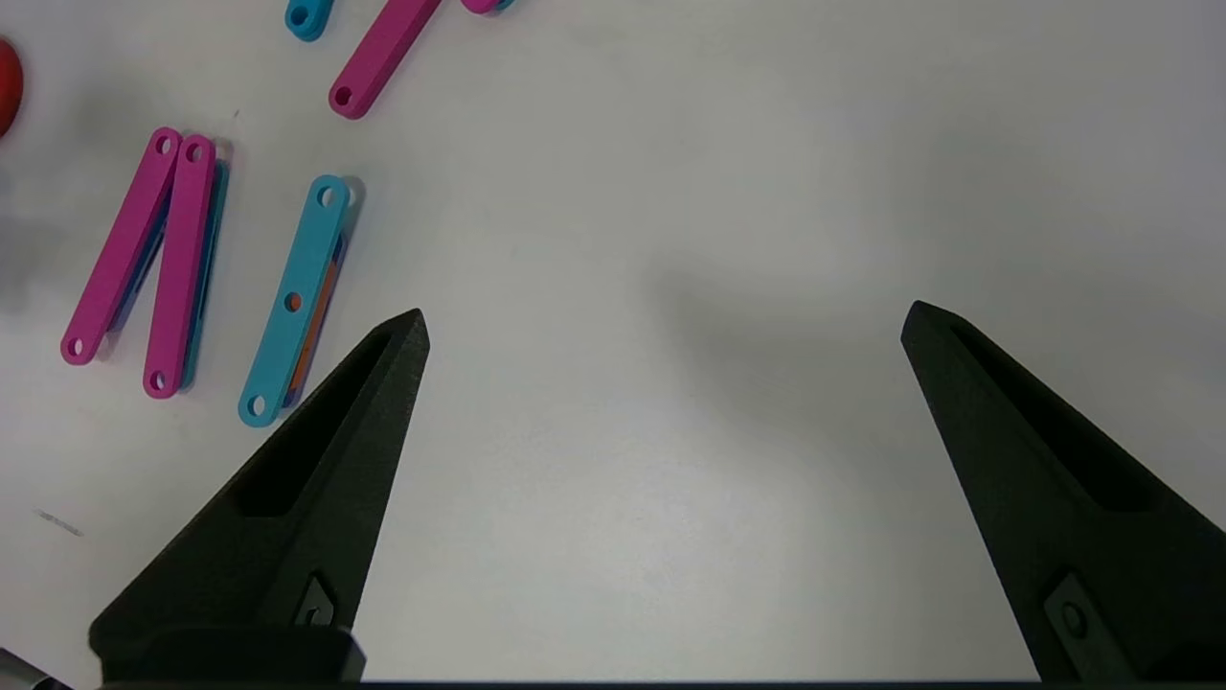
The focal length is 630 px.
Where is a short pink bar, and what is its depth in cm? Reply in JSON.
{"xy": [100, 303], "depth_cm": 31.1}
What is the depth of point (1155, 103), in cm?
21.2
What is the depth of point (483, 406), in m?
0.265
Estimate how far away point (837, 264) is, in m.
0.233
